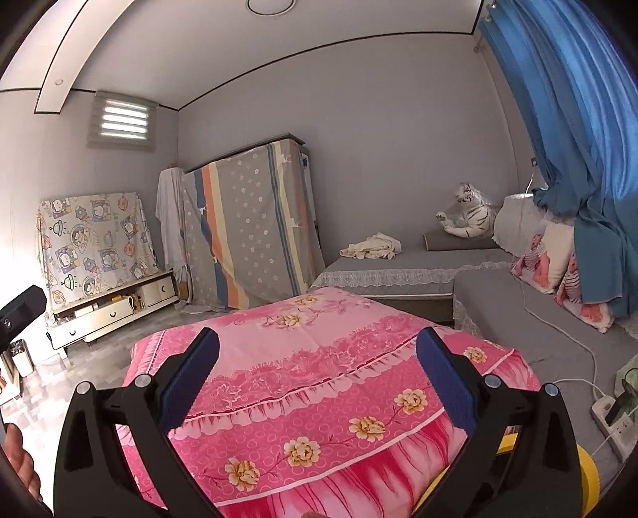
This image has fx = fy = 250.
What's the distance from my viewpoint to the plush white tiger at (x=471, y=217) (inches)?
74.7 inches.
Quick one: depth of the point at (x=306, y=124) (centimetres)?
243.0 centimetres.
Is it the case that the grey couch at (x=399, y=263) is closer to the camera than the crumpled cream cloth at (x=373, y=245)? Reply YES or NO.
YES.
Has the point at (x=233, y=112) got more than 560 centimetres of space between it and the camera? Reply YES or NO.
NO.
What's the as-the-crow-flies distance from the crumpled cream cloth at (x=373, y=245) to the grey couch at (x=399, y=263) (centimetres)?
37.5 centimetres.
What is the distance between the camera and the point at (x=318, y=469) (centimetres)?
20.4 centimetres.
